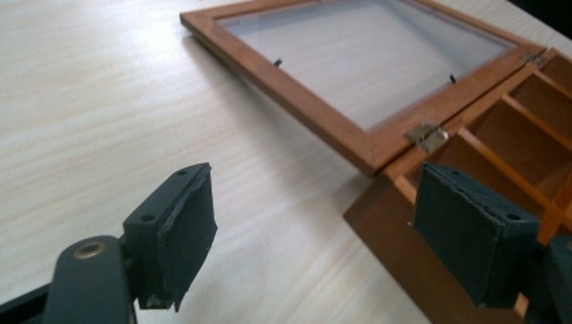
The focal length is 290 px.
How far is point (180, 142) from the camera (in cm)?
18.0
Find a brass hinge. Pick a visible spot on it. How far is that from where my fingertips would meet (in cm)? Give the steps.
Where the fingertips would meet: pixel (311, 181), depth ≈ 11.4 cm
Brass hinge: pixel (428, 135), depth ≈ 15.6 cm
Forward = object depth - fingertip depth = 15.6 - 11.4 = 4.2 cm
Right of the fingertips ≈ 6.6 cm
Down from the fingertips ≈ -2.2 cm
Total distance = √(forward² + right² + down²) = √(4.2² + 6.6² + (-2.2)²) = 8.1 cm
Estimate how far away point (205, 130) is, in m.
0.189
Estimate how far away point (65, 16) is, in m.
0.218
